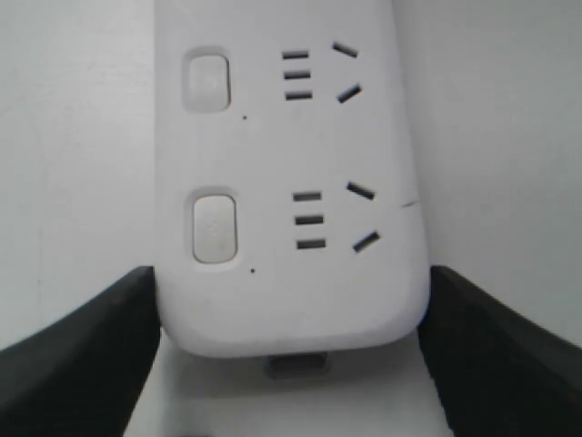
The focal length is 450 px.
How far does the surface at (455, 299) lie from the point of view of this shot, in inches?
It's about 4.0 in away.
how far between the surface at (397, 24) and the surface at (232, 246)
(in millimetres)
About 106 mm.
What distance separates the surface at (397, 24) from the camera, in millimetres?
Somewhere near 164 mm.
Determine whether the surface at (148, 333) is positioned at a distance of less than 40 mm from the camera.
no
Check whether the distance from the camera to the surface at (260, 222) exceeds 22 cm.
no
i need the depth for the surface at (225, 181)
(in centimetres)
The surface at (225, 181) sits about 11.6 cm away.
